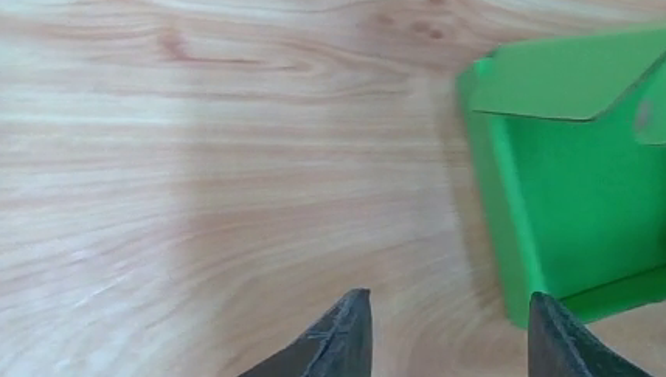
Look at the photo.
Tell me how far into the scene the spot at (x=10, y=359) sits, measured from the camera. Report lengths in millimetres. Around 182 mm
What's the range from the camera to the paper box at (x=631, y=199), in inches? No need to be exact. Around 9 in
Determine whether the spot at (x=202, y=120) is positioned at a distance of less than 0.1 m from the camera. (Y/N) N
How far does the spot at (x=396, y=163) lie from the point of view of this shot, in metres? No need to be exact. Around 0.20 m
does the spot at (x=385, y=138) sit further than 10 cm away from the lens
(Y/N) Y
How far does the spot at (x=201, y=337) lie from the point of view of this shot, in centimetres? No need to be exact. Around 19 cm
